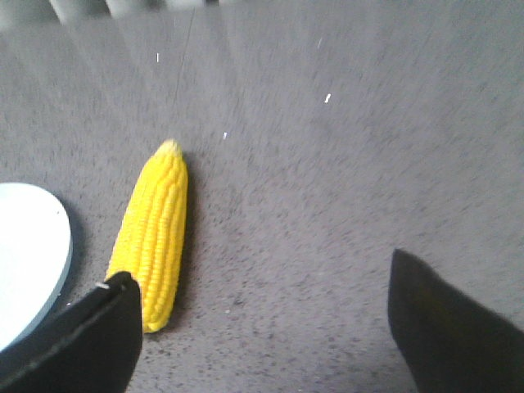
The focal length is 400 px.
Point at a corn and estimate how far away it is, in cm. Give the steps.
Location: (150, 241)
Edges: (121, 228), (183, 241)
Apparent span = sqrt((183 - 121)**2 + (241 - 228)**2) = 63 px
Real span ~ 4.8 cm
Distance from the camera = focal length * real span / apparent span = 400 * 4.8 / 63 = 30.5 cm
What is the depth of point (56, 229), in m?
0.363
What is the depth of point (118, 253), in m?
0.296
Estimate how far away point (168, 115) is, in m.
0.454
